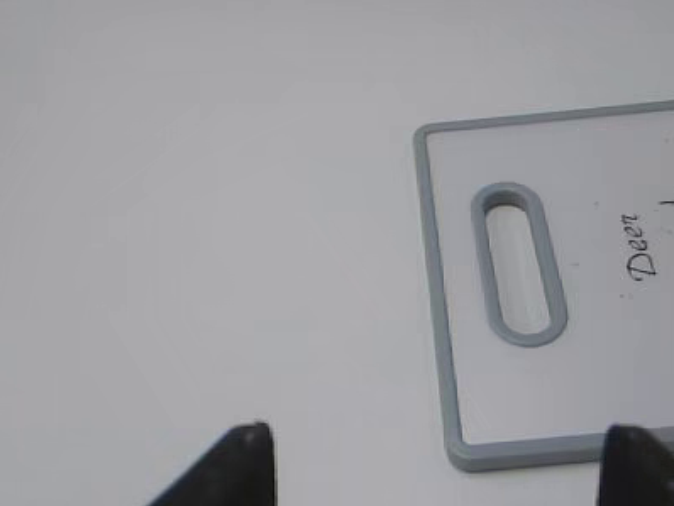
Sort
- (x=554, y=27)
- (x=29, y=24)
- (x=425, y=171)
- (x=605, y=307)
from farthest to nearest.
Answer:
(x=29, y=24), (x=554, y=27), (x=425, y=171), (x=605, y=307)

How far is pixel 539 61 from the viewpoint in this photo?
0.546 m

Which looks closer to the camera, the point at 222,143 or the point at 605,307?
the point at 605,307

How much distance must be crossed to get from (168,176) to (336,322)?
0.514 feet

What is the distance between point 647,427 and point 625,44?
0.293 meters

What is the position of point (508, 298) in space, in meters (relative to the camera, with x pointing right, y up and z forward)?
(0.088, -0.023, 0.419)

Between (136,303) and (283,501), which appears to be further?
(136,303)

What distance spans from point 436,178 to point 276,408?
0.167 meters

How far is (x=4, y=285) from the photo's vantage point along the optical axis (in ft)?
1.553

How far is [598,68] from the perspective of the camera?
1.754 ft

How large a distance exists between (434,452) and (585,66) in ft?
0.965

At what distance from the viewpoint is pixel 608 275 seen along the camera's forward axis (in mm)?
418

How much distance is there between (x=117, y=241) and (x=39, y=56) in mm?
203

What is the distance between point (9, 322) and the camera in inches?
17.92

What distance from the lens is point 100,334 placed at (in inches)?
17.38

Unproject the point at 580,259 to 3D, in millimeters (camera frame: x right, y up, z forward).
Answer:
(128, -3, 427)

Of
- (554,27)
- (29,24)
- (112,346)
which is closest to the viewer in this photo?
(112,346)

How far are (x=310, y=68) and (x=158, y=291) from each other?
20.1 centimetres

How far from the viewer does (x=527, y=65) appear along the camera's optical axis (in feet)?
1.788

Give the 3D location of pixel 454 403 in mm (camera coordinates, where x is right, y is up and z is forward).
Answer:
(54, -70, 380)

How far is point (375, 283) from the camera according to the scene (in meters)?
0.440

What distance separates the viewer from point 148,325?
0.442 metres

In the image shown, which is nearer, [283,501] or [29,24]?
[283,501]
